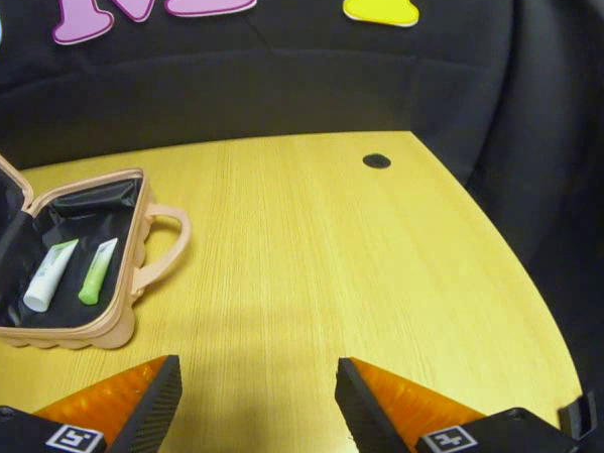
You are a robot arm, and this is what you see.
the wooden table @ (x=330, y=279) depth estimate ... 15.8 in
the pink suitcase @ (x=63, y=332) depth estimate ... 10.1 in
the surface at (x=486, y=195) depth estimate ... 31.5 in
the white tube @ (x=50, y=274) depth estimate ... 14.1 in
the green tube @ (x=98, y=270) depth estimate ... 15.0 in
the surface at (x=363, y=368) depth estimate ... 5.2 in
